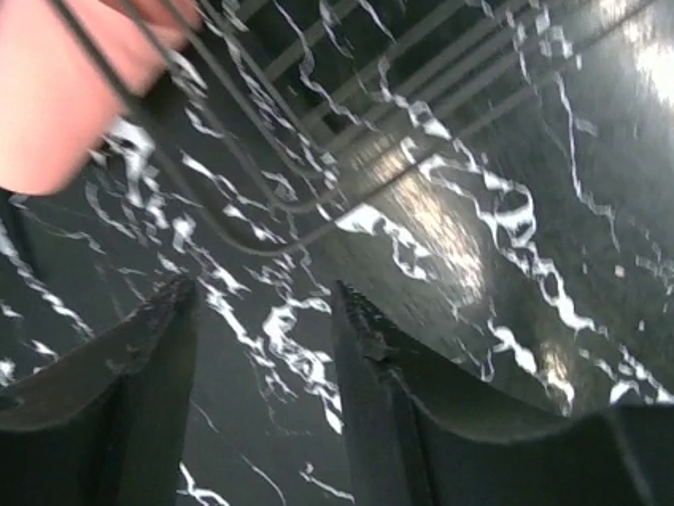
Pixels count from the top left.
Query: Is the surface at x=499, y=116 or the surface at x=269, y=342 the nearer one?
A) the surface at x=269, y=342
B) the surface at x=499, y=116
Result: B) the surface at x=499, y=116
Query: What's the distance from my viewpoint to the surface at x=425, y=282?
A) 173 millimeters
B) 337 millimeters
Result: B) 337 millimeters
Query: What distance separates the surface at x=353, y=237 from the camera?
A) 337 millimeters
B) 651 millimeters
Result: A) 337 millimeters
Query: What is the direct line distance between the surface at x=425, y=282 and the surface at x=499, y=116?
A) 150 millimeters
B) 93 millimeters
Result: B) 93 millimeters
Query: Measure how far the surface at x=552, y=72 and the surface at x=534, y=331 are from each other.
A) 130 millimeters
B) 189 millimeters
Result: A) 130 millimeters
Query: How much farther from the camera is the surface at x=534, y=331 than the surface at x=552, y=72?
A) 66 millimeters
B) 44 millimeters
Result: B) 44 millimeters
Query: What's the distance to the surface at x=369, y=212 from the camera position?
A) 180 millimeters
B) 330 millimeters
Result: B) 330 millimeters
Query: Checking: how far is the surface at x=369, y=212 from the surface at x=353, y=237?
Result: 17 millimeters
